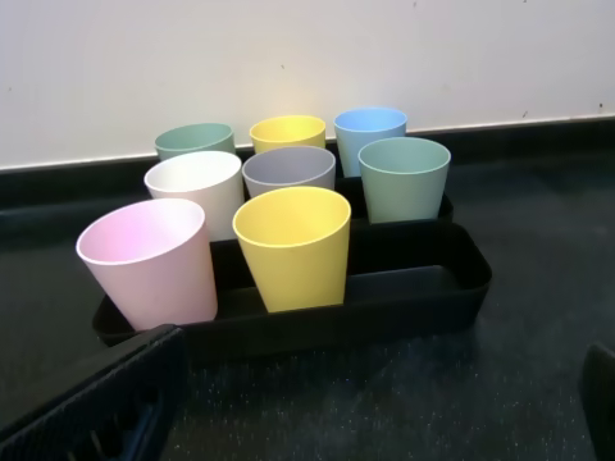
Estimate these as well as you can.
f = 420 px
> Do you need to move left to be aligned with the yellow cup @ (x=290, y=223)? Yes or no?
Yes.
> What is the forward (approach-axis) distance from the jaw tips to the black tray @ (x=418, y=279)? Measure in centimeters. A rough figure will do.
Approx. 21 cm.
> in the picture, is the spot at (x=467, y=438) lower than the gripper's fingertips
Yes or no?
Yes.
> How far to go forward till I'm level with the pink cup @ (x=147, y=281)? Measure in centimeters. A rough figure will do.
Roughly 12 cm ahead of the tips.
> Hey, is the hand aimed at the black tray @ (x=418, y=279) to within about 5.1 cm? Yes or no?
No.
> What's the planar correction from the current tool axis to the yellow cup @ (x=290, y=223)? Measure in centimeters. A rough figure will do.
The in-plane displacement from the gripper axis to the yellow cup @ (x=290, y=223) amounts to 7 cm left and 6 cm down.
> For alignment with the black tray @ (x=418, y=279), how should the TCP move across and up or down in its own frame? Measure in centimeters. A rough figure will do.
In gripper coordinates, pointing the fingers straight at the black tray @ (x=418, y=279) calls for a shift of 3 cm right and 11 cm down.
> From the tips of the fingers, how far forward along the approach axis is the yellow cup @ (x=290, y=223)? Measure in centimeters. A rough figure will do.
20 cm along the approach axis.
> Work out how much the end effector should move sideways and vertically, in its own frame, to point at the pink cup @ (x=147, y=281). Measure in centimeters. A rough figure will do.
The sideways and vertical offset from the gripper's axis to the pink cup @ (x=147, y=281) is 13 cm left and 6 cm down.
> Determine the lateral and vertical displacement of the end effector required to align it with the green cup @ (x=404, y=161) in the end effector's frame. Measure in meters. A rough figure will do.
The alignment correction needed for the green cup @ (x=404, y=161) in the gripper's frame is 0.02 m right and 0.04 m down.
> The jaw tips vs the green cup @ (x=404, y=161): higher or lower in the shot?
The jaw tips are lower in the shot.
